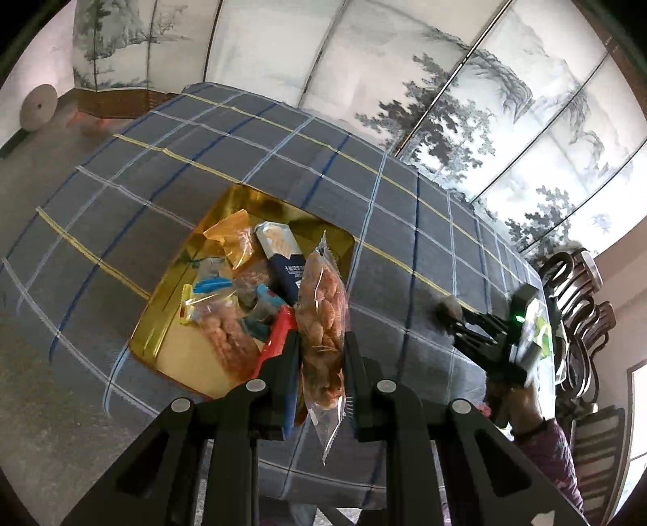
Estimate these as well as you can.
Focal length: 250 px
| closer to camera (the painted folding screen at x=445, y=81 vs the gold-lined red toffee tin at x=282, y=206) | gold-lined red toffee tin |
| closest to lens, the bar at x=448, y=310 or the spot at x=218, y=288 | spot at x=218, y=288 |
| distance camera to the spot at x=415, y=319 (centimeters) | 35.1 |
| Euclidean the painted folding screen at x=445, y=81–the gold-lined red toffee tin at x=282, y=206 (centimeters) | 89.0 |
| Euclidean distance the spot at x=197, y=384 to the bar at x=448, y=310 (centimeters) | 36.7 |
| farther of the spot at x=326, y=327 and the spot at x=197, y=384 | spot at x=197, y=384 |
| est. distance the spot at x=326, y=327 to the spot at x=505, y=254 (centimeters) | 73.6 |
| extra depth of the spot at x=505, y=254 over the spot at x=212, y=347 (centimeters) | 36.3 |
